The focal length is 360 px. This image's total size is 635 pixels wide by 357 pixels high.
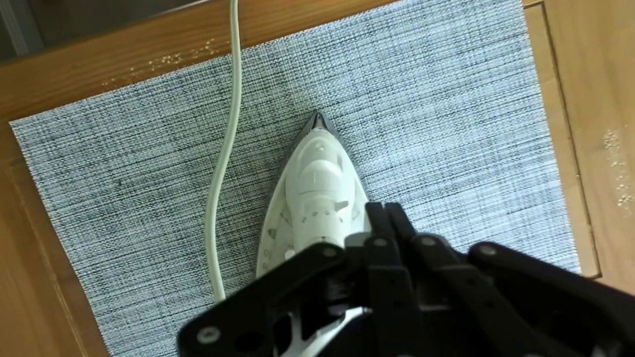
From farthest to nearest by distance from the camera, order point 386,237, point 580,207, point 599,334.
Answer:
point 580,207 > point 386,237 > point 599,334

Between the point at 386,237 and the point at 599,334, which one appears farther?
the point at 386,237

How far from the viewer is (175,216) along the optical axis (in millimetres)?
331

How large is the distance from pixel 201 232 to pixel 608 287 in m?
0.300

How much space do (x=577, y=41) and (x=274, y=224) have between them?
0.306m

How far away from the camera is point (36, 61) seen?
309mm

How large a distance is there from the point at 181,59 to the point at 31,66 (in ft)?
0.413

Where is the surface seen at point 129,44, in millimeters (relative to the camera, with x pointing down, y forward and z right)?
(-115, 309, -161)

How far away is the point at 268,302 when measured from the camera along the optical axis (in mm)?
96

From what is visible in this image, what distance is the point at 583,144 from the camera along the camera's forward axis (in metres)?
0.330

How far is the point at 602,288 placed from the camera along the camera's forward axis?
101 millimetres

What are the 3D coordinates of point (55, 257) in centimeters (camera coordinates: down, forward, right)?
(7.1, 33.4, -24.3)

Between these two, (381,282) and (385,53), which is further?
(385,53)

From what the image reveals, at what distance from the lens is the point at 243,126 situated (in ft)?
1.049

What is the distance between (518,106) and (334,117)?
164mm

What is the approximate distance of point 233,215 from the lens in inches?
13.06

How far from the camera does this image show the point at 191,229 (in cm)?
33.3
